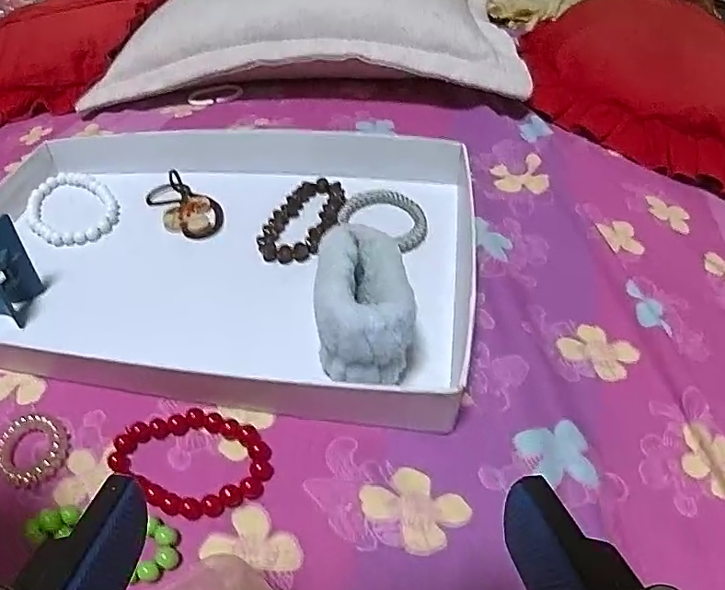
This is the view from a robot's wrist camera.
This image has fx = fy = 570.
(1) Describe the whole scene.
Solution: A shallow white box sits on a pink and purple flowered cloth, holding beaded bracelets, hair ties and a fluffy grey band. More beaded bracelets and a coiled band lie on the cloth in front of it, near two dark gripper fingers. Behind the box are a pale pillow and red ones with ruffled edges.
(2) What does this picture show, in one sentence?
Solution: Two dark gripper fingers reach over a flowered cloth where bracelets and hair bands lie in and around an open white box.
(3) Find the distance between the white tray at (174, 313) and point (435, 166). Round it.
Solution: Around 8 inches.
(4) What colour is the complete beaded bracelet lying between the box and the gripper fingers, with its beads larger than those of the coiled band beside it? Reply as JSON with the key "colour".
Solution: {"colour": "red"}
